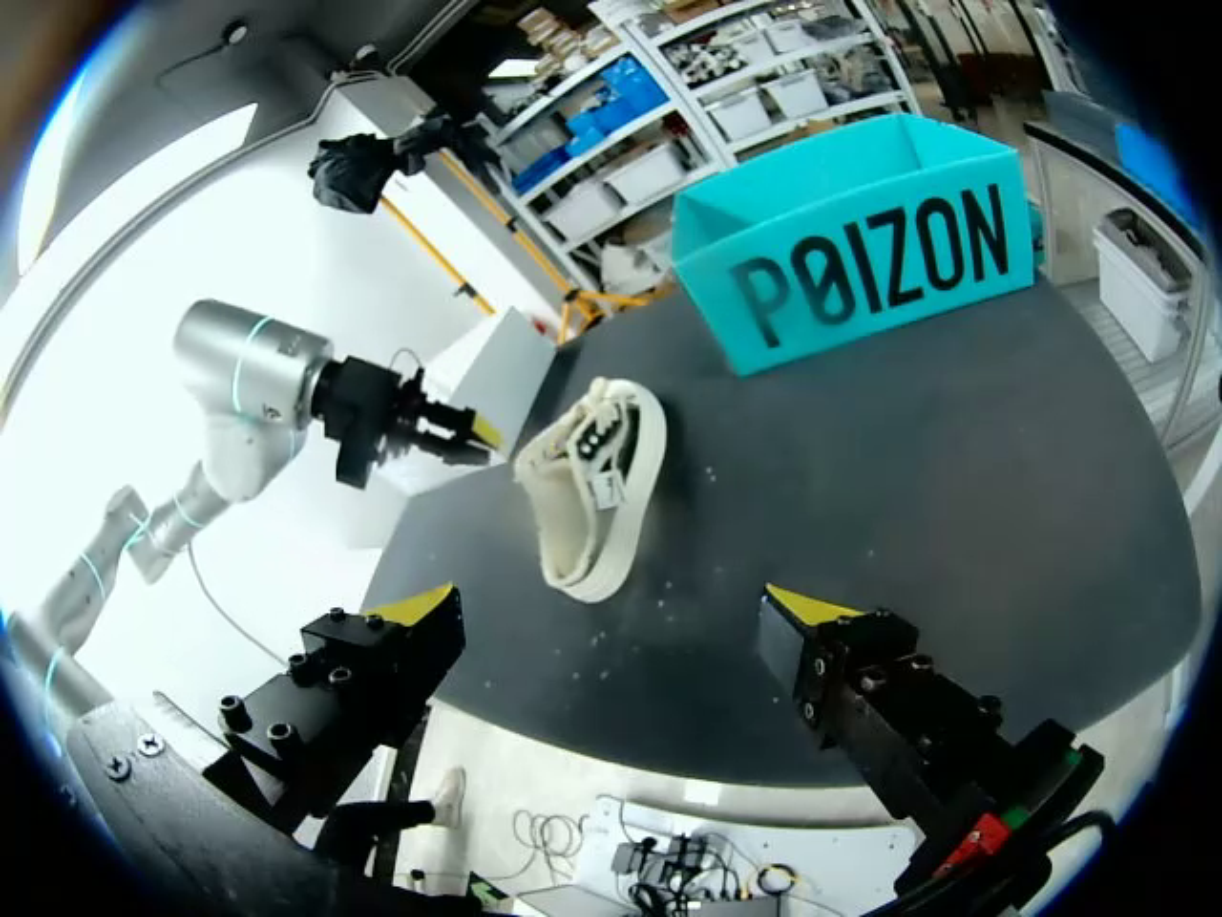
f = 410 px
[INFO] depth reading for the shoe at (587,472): 368 millimeters.
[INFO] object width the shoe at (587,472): 140 millimeters.
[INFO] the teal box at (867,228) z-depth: 263 millimeters.
